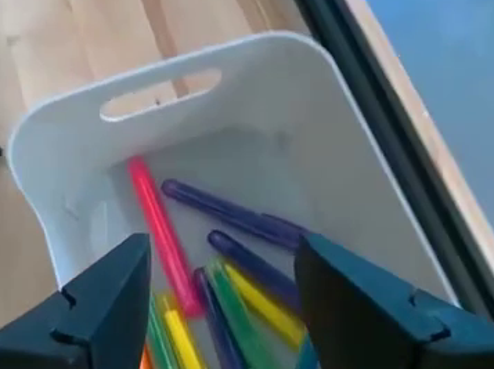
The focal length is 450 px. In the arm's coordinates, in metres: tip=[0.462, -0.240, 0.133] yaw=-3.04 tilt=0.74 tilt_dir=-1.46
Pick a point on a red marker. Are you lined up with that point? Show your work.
Red marker: pixel (172, 256)
Spot straight below the gripper: (208, 301)
Offset right in the picture ≈ -0.019 m
Offset up in the picture ≈ 0.022 m
Picture right, in the arm's axes = (cos(yaw), sin(yaw)) = (cos(-3.04), sin(-3.04)) = (-0.995, -0.101)
Picture up, in the arm's axes = (-sin(yaw), cos(yaw)) = (0.101, -0.995)
Move = offset right * picture right + offset up * picture up = -0.019 * (-0.995, -0.101) + 0.022 * (0.101, -0.995) = (0.021, -0.020) m
Target = tip + move = (0.462, -0.240) + (0.021, -0.020) = (0.483, -0.260) m
Length of the move = sqrt(0.021^2 + (-0.020)^2) = 0.029 m
Lined up (within 0.02 m)? 0.029 >= 0.02, so no
